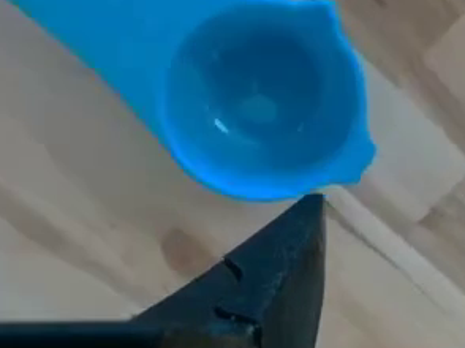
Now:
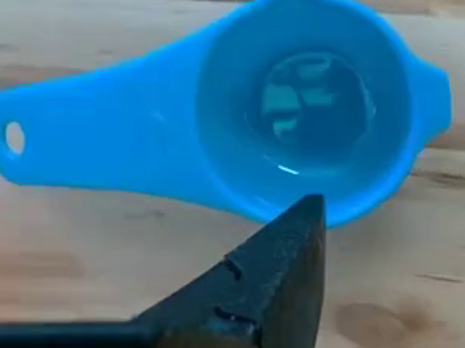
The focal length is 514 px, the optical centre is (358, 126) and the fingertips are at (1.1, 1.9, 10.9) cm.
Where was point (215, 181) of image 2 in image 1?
[159, 102]
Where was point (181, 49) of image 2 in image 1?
out of view
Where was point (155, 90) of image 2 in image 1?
[164, 5]
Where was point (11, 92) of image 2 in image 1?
out of view
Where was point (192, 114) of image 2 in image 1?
[177, 45]
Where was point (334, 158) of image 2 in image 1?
[254, 134]
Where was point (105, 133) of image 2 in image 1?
[92, 0]
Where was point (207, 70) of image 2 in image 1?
[218, 24]
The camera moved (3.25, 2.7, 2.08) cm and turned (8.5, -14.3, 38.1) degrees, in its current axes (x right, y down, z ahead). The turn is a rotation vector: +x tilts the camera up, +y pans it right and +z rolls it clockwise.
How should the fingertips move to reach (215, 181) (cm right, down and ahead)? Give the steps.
Same point in image 1: (159, 102)
Lens distortion: small
With the camera's turn undone = (159, 102) rotated by (-8.5, 14.3, -38.1) degrees = (335, 256)
Parallax in x = 335 − 215 = 120 px
Pixels from centre = 335 − 358 = -23 px
Depth = (focal length × move right − pixels from centre × move ahead) ÷ parallax = (514 × 3.25 − (-23) × 2.08) ÷ 120 = (1670.5 − (-47.84)) ÷ 120 = 1718.34 ÷ 120 = 14.3 cm
Right of the camera = (x − centre x) × depth ÷ focal length = (215 − 358) × 14.3 ÷ 514 = -4.0 cm
Down from the camera = (y − centre y) × depth ÷ focal length = (181 − 126) × 14.3 ÷ 514 = 1.5 cm
Offset = (right, down, depth) − fingertips = (-4.0, 1.5, 14.3) − (1.1, 1.9, 10.9) = (-5.1, -0.4, 3.4) cm
Between the fingers? no
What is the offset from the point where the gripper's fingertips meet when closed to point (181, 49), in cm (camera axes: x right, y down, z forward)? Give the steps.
Same point in image 1: out of view, so can't triangulate
Depth ≈ 14.1 cm
Right of the camera = (x − centre x) × depth ÷ focal length = (181 − 358) × 14.1 ÷ 514 = -4.9 cm
Down from the camera = (y − centre y) × depth ÷ focal length = (49 − 126) × 14.1 ÷ 514 = -2.1 cm
Offset = (right, down, depth) − fingertips = (-4.9, -2.1, 14.1) − (1.1, 1.9, 10.9) = (-6.0, -4.0, 3.2) cm
Between the fingers? no
